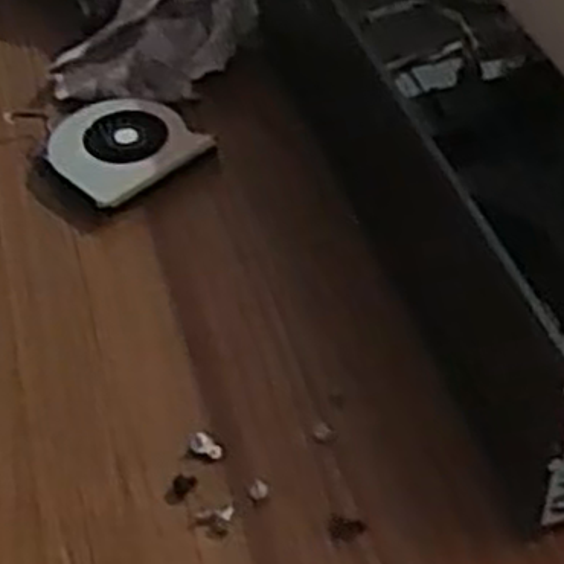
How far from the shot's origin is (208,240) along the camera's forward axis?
51.9 cm

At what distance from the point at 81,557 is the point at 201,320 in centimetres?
11.3

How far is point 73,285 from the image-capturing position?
508 millimetres

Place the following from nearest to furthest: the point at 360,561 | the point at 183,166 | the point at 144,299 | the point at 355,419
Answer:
the point at 360,561 → the point at 355,419 → the point at 144,299 → the point at 183,166

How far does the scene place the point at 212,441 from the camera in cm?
44.1

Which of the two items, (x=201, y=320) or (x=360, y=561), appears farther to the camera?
(x=201, y=320)

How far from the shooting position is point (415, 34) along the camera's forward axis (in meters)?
0.608

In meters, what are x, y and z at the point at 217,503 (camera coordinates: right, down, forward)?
(-0.024, 0.083, 0.425)

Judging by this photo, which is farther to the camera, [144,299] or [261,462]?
[144,299]

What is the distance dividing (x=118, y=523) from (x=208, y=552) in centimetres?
3.8

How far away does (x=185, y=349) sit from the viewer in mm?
474

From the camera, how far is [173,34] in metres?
0.622

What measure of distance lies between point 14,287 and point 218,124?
148 mm

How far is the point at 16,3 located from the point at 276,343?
0.352 m

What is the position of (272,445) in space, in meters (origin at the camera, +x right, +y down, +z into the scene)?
(-0.004, 0.064, 0.439)

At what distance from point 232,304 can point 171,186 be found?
8.7 centimetres

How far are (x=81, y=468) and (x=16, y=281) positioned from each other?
0.111m

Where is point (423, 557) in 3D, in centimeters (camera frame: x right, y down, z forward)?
(5.1, 10.0, 40.5)

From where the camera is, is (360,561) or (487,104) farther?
(487,104)

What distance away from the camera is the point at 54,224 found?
1.766 ft

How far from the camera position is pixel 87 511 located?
0.431m

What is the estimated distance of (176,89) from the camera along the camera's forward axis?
0.611 meters

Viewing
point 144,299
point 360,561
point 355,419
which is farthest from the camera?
point 144,299
